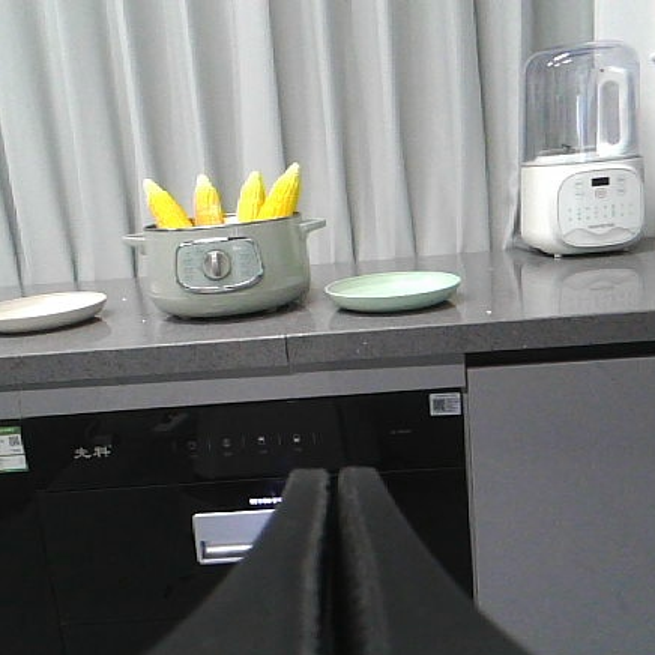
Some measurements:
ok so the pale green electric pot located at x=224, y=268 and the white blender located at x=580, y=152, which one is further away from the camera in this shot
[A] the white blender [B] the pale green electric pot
[A]
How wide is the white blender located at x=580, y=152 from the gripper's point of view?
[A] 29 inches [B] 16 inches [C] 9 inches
[C]
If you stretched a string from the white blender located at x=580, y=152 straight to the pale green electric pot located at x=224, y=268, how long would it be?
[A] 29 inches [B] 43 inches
[A]
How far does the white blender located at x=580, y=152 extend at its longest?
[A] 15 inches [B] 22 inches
[A]
